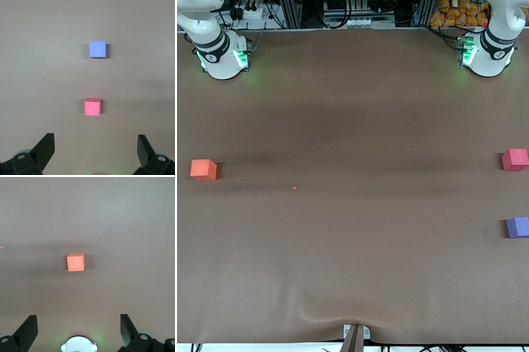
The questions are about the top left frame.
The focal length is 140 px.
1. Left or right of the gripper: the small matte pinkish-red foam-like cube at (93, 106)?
left
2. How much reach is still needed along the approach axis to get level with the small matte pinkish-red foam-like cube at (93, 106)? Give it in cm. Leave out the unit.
41.4
